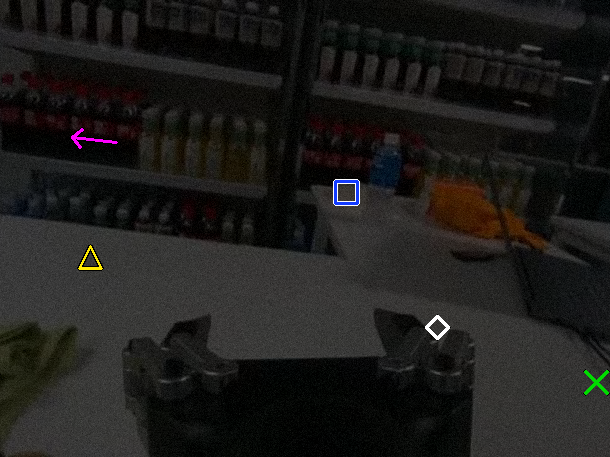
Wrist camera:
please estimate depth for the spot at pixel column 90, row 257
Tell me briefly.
55.4 centimeters.
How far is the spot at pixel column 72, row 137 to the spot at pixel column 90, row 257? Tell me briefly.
Roughly 93.2 centimeters.
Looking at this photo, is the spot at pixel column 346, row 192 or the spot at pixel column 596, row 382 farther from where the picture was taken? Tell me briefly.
The spot at pixel column 346, row 192 sits farther back.
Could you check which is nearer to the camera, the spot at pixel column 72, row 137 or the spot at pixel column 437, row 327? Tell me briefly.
Should be the spot at pixel column 437, row 327.
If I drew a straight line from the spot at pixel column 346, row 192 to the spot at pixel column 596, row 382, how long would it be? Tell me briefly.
About 75.0 centimeters.
